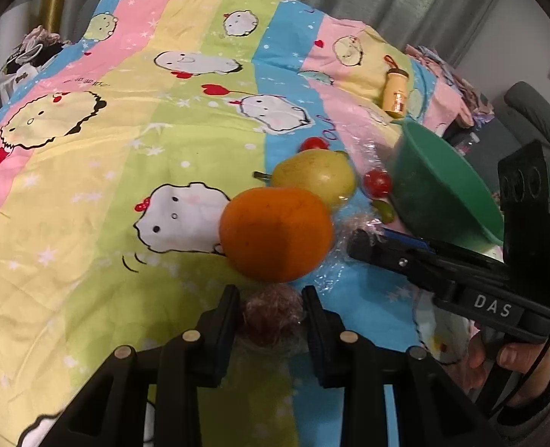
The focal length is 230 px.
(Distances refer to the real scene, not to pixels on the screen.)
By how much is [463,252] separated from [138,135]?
293 millimetres

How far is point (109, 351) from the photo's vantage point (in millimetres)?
80

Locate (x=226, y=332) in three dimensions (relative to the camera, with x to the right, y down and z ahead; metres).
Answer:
(-0.018, 0.042, 0.081)

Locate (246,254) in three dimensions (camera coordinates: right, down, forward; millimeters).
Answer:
(-14, 15, 109)

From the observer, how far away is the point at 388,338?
13.8cm

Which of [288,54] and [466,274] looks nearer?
[466,274]

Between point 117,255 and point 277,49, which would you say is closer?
point 117,255

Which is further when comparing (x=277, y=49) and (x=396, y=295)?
(x=277, y=49)

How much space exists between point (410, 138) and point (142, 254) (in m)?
0.256

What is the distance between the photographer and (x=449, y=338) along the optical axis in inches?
6.05

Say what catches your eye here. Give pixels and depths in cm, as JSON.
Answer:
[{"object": "soft quilted bedspread", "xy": [82, 198], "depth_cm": 12.6}, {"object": "smooth yellow-green pear", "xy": [316, 174], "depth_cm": 15.9}, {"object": "round matte orange", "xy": [276, 232], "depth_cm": 10.3}, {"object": "small tan bottle", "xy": [396, 89], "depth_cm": 48.5}]

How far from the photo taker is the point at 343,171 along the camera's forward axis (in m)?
0.165

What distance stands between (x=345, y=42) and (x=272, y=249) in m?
0.602

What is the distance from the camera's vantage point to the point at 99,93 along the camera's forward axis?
198mm

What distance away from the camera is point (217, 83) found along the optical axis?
292 mm

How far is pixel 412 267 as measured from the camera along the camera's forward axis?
0.337ft

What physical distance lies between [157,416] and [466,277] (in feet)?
0.381

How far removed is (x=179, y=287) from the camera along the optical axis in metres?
0.117
